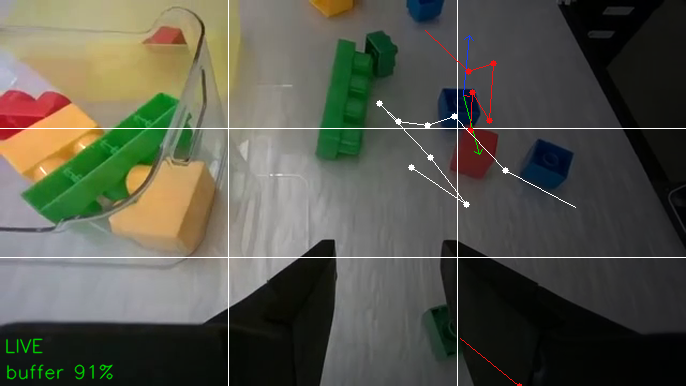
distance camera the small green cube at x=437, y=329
About 22.8 centimeters.
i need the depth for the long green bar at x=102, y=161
About 26.9 centimeters.
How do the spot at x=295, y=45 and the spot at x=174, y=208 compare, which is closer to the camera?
The spot at x=174, y=208.
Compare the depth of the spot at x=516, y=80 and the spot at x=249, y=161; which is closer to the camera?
The spot at x=249, y=161.
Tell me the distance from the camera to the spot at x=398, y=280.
About 26.7 centimeters.
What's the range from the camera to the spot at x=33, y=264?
About 26.5 centimeters.
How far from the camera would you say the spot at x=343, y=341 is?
About 24.5 centimeters.
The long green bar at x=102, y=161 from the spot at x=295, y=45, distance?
About 23.3 centimeters.
